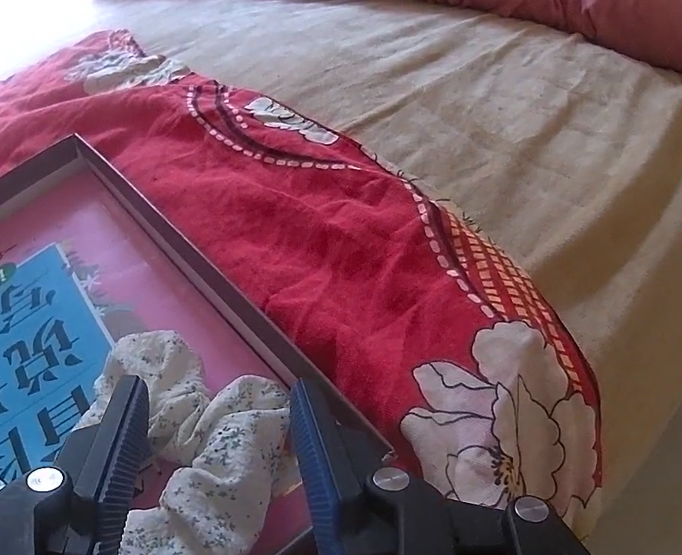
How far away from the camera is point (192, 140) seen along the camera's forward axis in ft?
0.995

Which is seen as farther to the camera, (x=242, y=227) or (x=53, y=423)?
(x=242, y=227)

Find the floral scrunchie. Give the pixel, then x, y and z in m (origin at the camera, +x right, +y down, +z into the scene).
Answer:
[201, 477], at (-0.037, 0.058, 0.123)

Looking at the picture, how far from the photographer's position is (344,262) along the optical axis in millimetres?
219

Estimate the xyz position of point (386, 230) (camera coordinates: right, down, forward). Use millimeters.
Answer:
(21, -21, 218)

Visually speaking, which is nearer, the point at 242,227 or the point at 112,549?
the point at 112,549

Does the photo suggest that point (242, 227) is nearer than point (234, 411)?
No

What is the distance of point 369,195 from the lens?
24.0 cm

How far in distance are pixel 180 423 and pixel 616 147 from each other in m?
0.301

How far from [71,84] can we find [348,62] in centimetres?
29.0

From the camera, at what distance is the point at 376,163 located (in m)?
0.260

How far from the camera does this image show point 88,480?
2.77 inches

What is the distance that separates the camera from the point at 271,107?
0.311 meters

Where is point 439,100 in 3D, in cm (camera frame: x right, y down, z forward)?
(7.6, -12.4, 31.9)

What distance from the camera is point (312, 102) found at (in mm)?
328

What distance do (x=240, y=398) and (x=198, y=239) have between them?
0.116 m

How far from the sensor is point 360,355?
179 millimetres

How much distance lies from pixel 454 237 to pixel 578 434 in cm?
10.2
